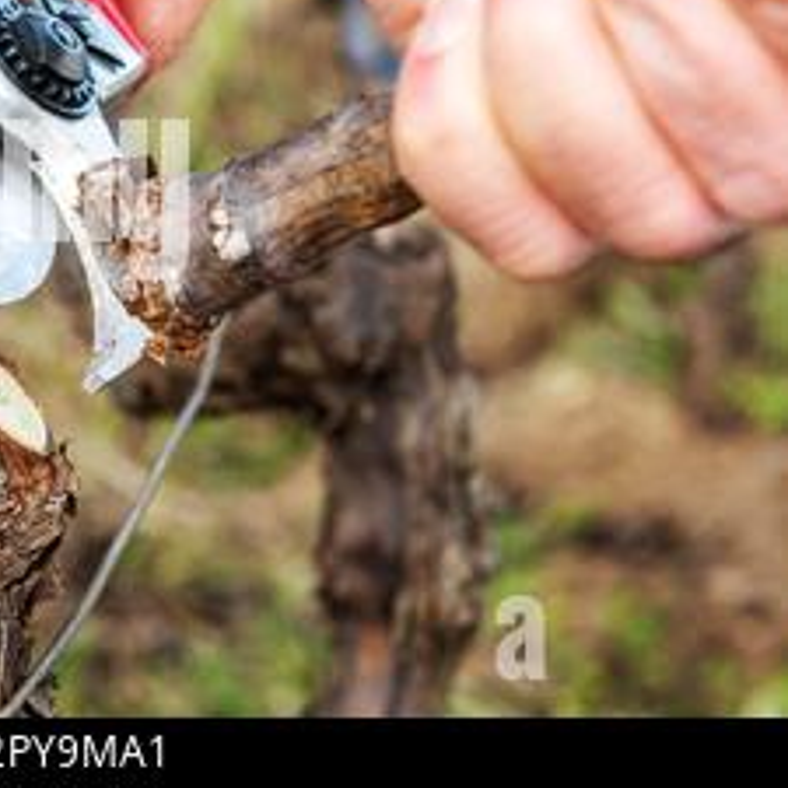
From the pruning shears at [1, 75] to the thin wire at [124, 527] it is 0.130 metres.
